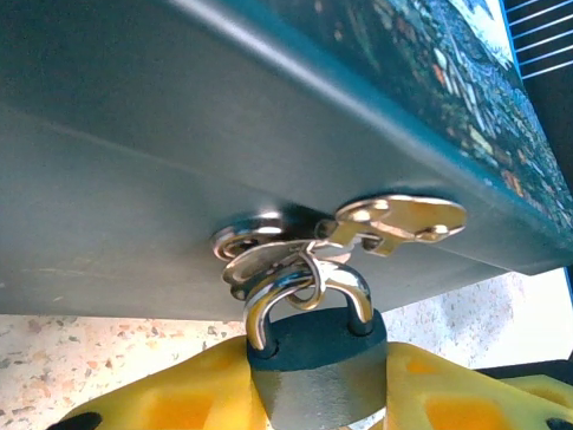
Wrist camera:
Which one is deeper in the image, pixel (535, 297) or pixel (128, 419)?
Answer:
pixel (535, 297)
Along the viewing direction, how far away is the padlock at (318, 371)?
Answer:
approximately 7.8 centimeters
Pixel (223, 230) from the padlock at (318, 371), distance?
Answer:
approximately 2.9 centimeters
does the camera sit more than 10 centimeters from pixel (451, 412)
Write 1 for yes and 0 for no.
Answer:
0
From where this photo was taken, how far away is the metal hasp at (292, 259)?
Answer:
approximately 7.8 centimeters
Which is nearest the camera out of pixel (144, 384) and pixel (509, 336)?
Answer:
pixel (144, 384)
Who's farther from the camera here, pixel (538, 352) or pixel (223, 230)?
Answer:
pixel (538, 352)
